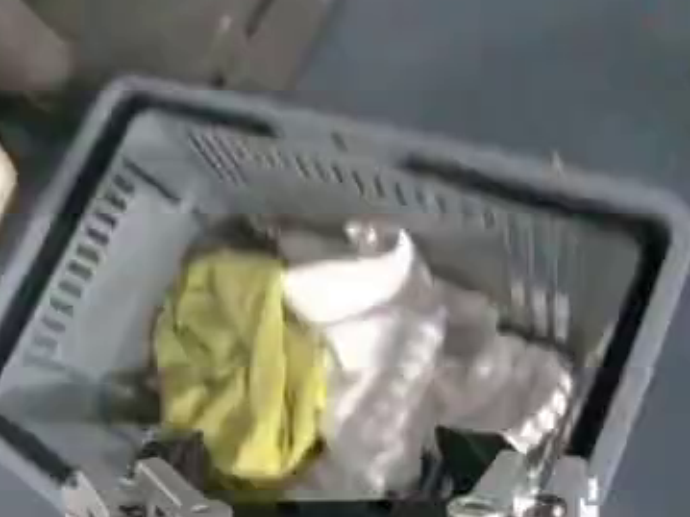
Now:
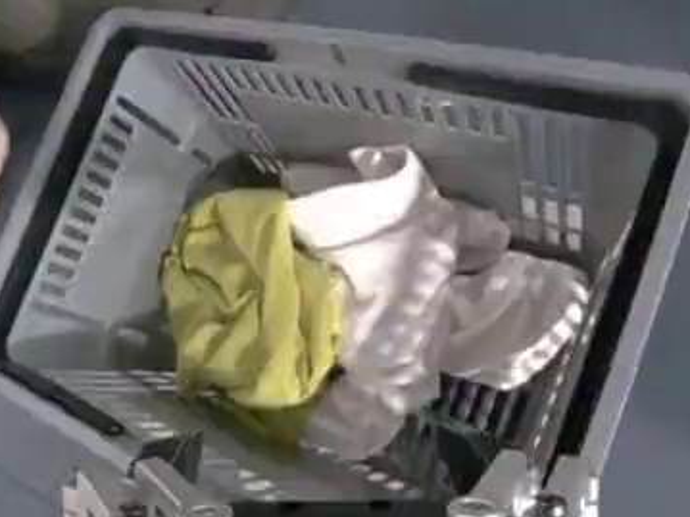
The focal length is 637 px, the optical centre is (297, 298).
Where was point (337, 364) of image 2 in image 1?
[318, 439]
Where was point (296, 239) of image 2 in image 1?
[287, 310]
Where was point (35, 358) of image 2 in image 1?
[19, 410]
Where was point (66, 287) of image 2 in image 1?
[58, 338]
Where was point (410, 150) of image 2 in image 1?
[404, 233]
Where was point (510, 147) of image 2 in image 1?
[500, 238]
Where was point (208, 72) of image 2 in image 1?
[212, 140]
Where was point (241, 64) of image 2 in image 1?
[244, 137]
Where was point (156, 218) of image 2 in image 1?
[152, 273]
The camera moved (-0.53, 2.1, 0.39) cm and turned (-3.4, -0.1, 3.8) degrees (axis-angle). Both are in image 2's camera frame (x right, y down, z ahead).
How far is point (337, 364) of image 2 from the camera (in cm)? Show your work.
Same point in image 1: (318, 439)
Lens distortion: small
With the camera's turn undone = (318, 439) rotated by (3.4, 0.1, -3.8) degrees = (327, 398)
Parallax in y = 398 - 364 = 34 px
Pixels from centre = 398 - 298 = 100 px
Depth = (focal length · move down - pixels from centre · move ahead) / parallax = (637 · 2.1 - 100 · 0.39) / 34 = (1337.7 - 39) / 34 = 1298.7 / 34 = 38.2 cm
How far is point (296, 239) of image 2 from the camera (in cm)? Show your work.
Same point in image 1: (287, 310)
Lens distortion: small
With the camera's turn undone = (287, 310) rotated by (3.4, 0.1, -3.8) degrees = (288, 273)
Parallax in y = 273 - 239 = 34 px
Pixels from centre = 273 - 298 = -25 px
Depth = (focal length · move down - pixels from centre · move ahead) / parallax = (637 · 2.1 - (-25) · 0.39) / 34 = (1337.7 - (-9.75)) / 34 = 1347.45 / 34 = 39.6 cm
